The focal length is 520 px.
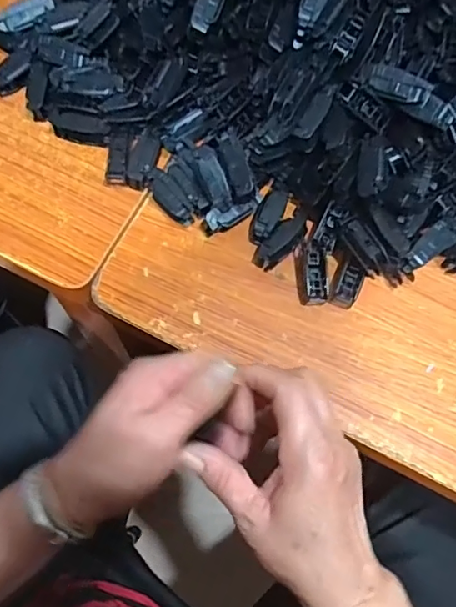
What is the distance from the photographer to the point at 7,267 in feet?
1.310

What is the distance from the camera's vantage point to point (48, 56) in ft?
1.433

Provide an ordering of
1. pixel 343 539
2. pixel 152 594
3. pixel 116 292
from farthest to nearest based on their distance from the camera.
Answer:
pixel 152 594
pixel 116 292
pixel 343 539

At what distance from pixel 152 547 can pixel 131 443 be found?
674 mm

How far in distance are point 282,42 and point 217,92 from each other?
56mm

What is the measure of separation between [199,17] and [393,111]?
0.503 ft

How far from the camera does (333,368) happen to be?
14.79 inches

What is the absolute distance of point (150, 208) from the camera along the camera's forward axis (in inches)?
16.42

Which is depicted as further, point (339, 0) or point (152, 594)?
point (152, 594)

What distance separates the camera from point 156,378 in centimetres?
28.6

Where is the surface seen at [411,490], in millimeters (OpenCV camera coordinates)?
(179, 184, 495)

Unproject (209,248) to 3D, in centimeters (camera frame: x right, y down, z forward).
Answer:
(-1.5, -4.1, 40.6)

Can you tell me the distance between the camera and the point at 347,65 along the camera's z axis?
0.394 m

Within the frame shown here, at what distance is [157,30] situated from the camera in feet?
1.375

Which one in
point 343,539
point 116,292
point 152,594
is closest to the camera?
point 343,539

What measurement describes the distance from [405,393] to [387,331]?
0.048m

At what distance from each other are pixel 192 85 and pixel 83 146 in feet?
0.328

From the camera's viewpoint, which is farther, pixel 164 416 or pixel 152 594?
pixel 152 594

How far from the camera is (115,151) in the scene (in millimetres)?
418

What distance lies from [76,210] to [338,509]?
29.3 cm

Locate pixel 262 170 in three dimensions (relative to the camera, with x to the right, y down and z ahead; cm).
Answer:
(2.5, -9.6, 40.2)

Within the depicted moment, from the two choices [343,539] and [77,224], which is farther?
[77,224]

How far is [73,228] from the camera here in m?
0.407
